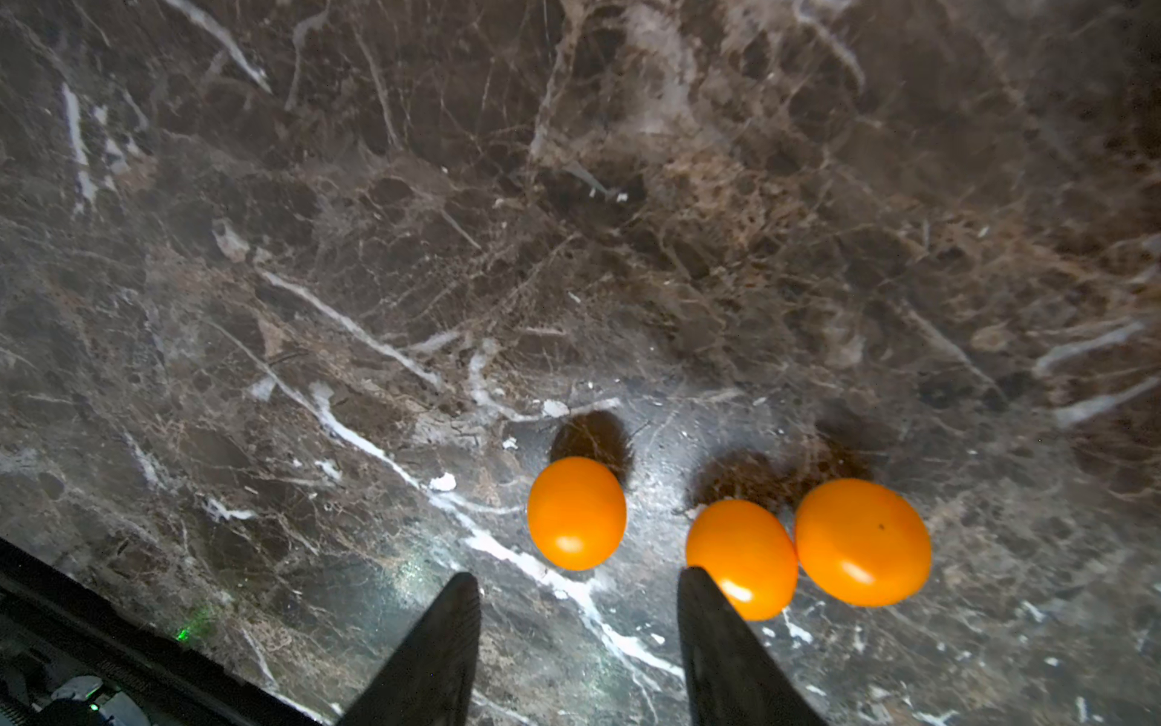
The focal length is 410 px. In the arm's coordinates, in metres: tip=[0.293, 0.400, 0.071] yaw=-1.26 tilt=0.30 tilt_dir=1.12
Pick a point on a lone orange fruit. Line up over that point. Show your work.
Lone orange fruit: pixel (578, 513)
Where the gripper would land: (604, 509)
Offset right in the picture ≈ -0.009 m
Offset up in the picture ≈ 0.000 m
Picture right, in the arm's axes = (cos(yaw), sin(yaw)) = (cos(-1.26), sin(-1.26)) = (0.306, -0.952)
Picture up, in the arm's axes = (-sin(yaw), cos(yaw)) = (0.952, 0.306)
Move = offset right × picture right + offset up × picture up = -0.009 × (0.306, -0.952) + 0.000 × (0.952, 0.306) = (-0.003, 0.009) m
New position = tip + move = (0.293, 0.400) + (-0.003, 0.009) = (0.290, 0.409) m
Length of the move = √((-0.003)² + 0.009²) = 0.009 m
Lined up to begin with (within 0.02 m)? 0.009 < 0.02, so yes
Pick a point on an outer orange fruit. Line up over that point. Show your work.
Outer orange fruit: pixel (861, 542)
Where the gripper would land: (604, 509)
Offset right in the picture ≈ 0.070 m
Offset up in the picture ≈ 0.003 m
Picture right, in the arm's axes = (cos(yaw), sin(yaw)) = (cos(-1.26), sin(-1.26)) = (0.306, -0.952)
Picture up, in the arm's axes = (-sin(yaw), cos(yaw)) = (0.952, 0.306)
Move = offset right × picture right + offset up × picture up = 0.070 × (0.306, -0.952) + 0.003 × (0.952, 0.306) = (0.024, -0.066) m
New position = tip + move = (0.293, 0.400) + (0.024, -0.066) = (0.317, 0.334) m
Length of the move = √(0.024² + (-0.066)²) = 0.070 m
Lined up to begin with (within 0.02 m)? 0.070 ≥ 0.02, so no
